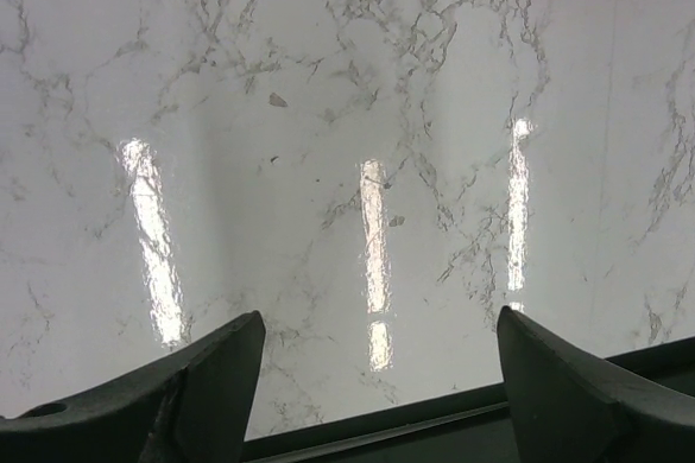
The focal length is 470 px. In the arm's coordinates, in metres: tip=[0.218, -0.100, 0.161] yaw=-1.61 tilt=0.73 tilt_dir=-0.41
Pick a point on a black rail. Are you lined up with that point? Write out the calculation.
Black rail: at (390, 435)
Spot straight below the gripper: (304, 245)
Gap right in the picture ~ 0.060 m
Gap up in the picture ~ -0.150 m
Picture right, in the arm's axes = (cos(yaw), sin(yaw)) = (cos(-1.61), sin(-1.61)) = (-0.039, -0.999)
Picture up, in the arm's axes = (-sin(yaw), cos(yaw)) = (0.999, -0.039)
Move = gap right * picture right + gap up * picture up = 0.060 * (-0.039, -0.999) + (-0.150) * (0.999, -0.039) = (-0.152, -0.054) m
Target = tip + move = (0.218, -0.100) + (-0.152, -0.054) = (0.066, -0.154) m
Distance to move = sqrt((-0.152)**2 + (-0.054)**2) = 0.161 m
Lined up (within 0.02 m)? 0.161 >= 0.02, so no
